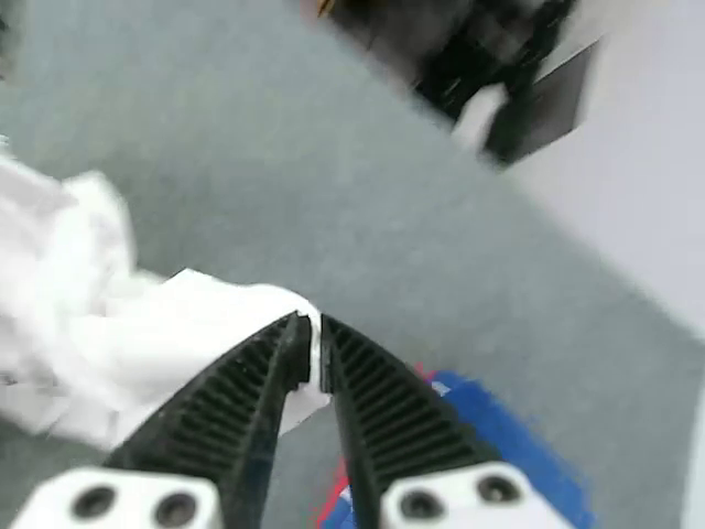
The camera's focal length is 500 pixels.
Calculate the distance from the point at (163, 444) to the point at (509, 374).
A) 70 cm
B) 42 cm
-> B) 42 cm
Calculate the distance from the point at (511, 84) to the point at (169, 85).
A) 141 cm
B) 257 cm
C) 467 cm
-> A) 141 cm
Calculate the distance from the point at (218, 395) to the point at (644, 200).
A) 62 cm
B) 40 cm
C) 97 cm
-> C) 97 cm
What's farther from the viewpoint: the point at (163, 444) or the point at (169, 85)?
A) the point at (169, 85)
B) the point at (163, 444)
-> A) the point at (169, 85)
